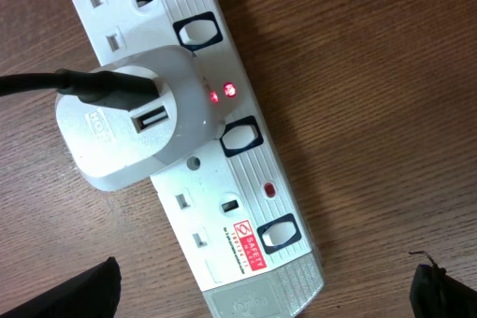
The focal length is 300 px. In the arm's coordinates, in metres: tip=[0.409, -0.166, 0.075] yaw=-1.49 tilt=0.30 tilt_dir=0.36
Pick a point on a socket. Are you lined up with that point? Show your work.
Socket: pixel (250, 224)
Spot straight below the gripper: (277, 217)
Offset right in the picture ~ -0.013 m
Offset up in the picture ~ -0.004 m
Picture right, in the arm's axes = (cos(yaw), sin(yaw)) = (cos(-1.49), sin(-1.49)) = (0.081, -0.997)
Picture up, in the arm's axes = (-sin(yaw), cos(yaw)) = (0.997, 0.081)
Move = offset right * picture right + offset up * picture up = -0.013 * (0.081, -0.997) + (-0.004) * (0.997, 0.081) = (-0.005, 0.013) m
Goal = tip + move = (0.409, -0.166) + (-0.005, 0.013) = (0.404, -0.153) m
Length of the move = sqrt((-0.005)**2 + 0.013**2) = 0.014 m
Lined up (within 0.02 m)? 0.014 < 0.02, so yes
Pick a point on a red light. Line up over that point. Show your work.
Red light: pixel (227, 91)
Spot straight below the gripper: (277, 217)
Offset right in the picture ~ -0.025 m
Offset up in the picture ~ 0.063 m
Picture right, in the arm's axes = (cos(yaw), sin(yaw)) = (cos(-1.49), sin(-1.49)) = (0.081, -0.997)
Picture up, in the arm's axes = (-sin(yaw), cos(yaw)) = (0.997, 0.081)
Move = offset right * picture right + offset up * picture up = -0.025 * (0.081, -0.997) + 0.063 * (0.997, 0.081) = (0.061, 0.030) m
Goal = tip + move = (0.409, -0.166) + (0.061, 0.030) = (0.470, -0.136) m
Length of the move = sqrt(0.061**2 + 0.030**2) = 0.068 m
Lined up already (within 0.02 m)? 0.068 >= 0.02, so no
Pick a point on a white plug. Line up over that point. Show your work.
White plug: pixel (123, 122)
Spot straight below the gripper: (277, 217)
Offset right in the picture ~ -0.059 m
Offset up in the picture ~ 0.048 m
Picture right, in the arm's axes = (cos(yaw), sin(yaw)) = (cos(-1.49), sin(-1.49)) = (0.081, -0.997)
Picture up, in the arm's axes = (-sin(yaw), cos(yaw)) = (0.997, 0.081)
Move = offset right * picture right + offset up * picture up = -0.059 * (0.081, -0.997) + 0.048 * (0.997, 0.081) = (0.043, 0.063) m
Goal = tip + move = (0.409, -0.166) + (0.043, 0.063) = (0.452, -0.103) m
Length of the move = sqrt(0.043**2 + 0.063**2) = 0.076 m
Lined up already (within 0.02 m)? 0.076 >= 0.02, so no
